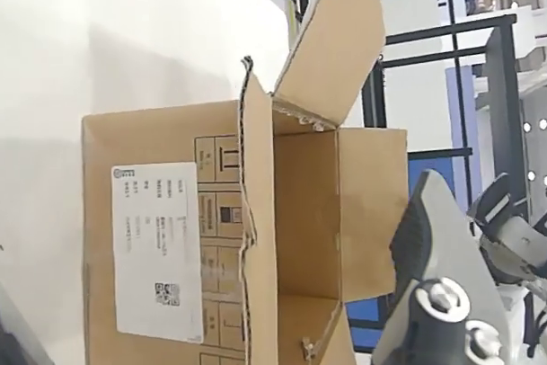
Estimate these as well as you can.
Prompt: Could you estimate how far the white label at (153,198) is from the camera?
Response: 11.5 inches.

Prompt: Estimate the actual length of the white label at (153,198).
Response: 4.7 inches.

